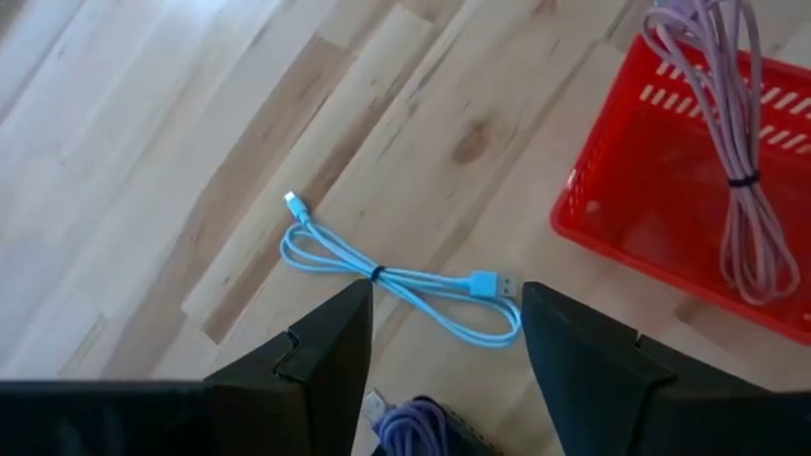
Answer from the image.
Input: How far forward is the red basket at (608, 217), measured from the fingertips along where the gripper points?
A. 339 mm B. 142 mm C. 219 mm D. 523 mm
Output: B. 142 mm
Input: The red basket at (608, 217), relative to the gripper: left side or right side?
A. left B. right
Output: B. right
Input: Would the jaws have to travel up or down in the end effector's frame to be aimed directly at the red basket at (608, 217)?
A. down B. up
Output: A. down
